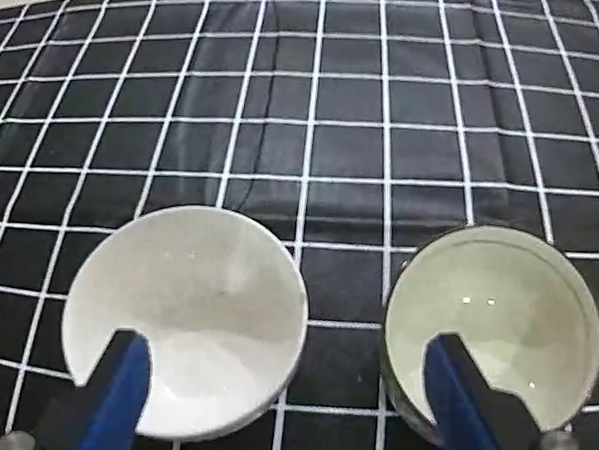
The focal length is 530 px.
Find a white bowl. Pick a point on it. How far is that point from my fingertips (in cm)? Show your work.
Where the fingertips would meet: pixel (289, 347), depth ≈ 12.9 cm
White bowl: pixel (200, 280), depth ≈ 27.0 cm
Forward = object depth - fingertip depth = 27.0 - 12.9 = 14.1 cm
Right of the fingertips ≈ -4.5 cm
Down from the fingertips ≈ 0.4 cm
Distance = √(forward² + right² + down²) = √(14.1² + (-4.5)² + 0.4²) = 14.8 cm
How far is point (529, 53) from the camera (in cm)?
38.5
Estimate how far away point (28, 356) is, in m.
0.277
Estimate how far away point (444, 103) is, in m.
0.360
